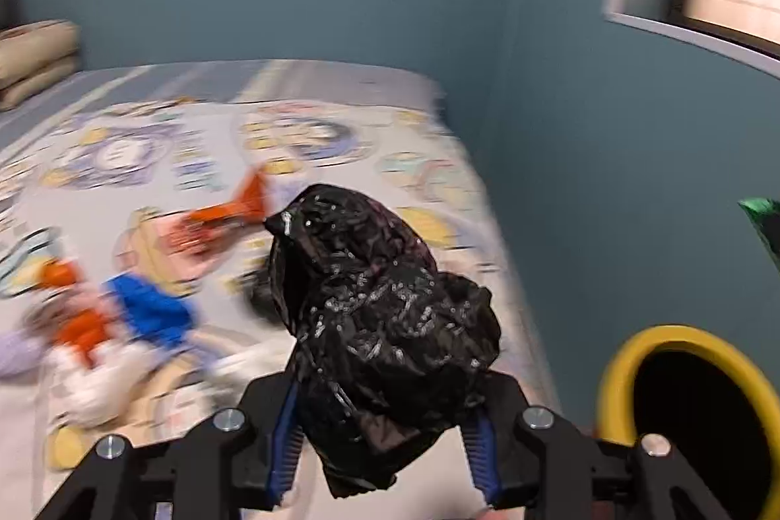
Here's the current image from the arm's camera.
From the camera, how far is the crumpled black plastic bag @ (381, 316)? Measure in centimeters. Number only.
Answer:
8.5
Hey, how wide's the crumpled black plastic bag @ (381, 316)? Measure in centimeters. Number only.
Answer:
4.7
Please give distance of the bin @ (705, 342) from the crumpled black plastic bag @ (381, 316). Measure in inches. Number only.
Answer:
18.7
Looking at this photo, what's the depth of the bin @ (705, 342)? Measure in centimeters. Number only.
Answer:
35.2
